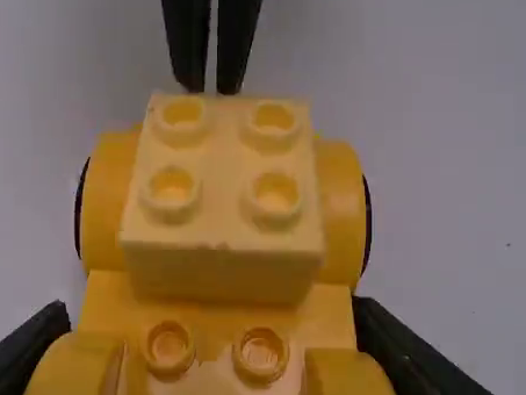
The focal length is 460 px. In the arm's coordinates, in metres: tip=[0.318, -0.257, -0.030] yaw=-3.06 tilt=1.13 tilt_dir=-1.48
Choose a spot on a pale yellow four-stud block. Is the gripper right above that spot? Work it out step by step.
Pale yellow four-stud block: at (221, 193)
Spot straight below the gripper: (210, 325)
Offset right in the image ≈ 0.002 m
Offset up in the image ≈ 0.011 m
Image right, in the arm's axes = (cos(yaw), sin(yaw)) = (cos(-3.06), sin(-3.06)) = (-0.997, -0.082)
Image up, in the arm's axes = (-sin(yaw), cos(yaw)) = (0.082, -0.997)
Move = offset right × image right + offset up × image up = 0.002 × (-0.997, -0.082) + 0.011 × (0.082, -0.997) = (-0.001, -0.011) m
Goal = tip + move = (0.318, -0.257) + (-0.001, -0.011) = (0.317, -0.268) m
Length of the move = √((-0.001)² + (-0.011)²) = 0.011 m
Lined up (within 0.02 m)? 0.011 < 0.02, so yes
